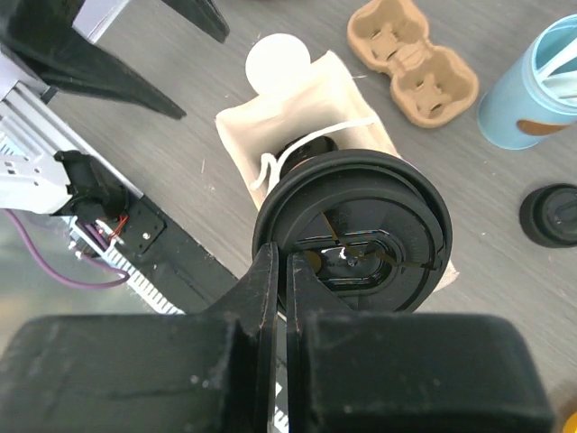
Measure the surface at (560, 104) to the blue cup at (532, 90), straight line.
The surface at (560, 104) and the blue cup at (532, 90) sit about 33 millimeters from each other.
How much farther off is the blue cup at (532, 90) than the surface at (412, 192)?
Subtracting the depth of the surface at (412, 192) from that of the blue cup at (532, 90) gives 253 millimeters.
Depth estimate for the surface at (141, 124), please.
The range from the camera to the surface at (141, 124) is 614 millimeters.
What's the distance from my viewpoint to the surface at (552, 253)?
The surface at (552, 253) lies at roughly 501 millimeters from the camera.
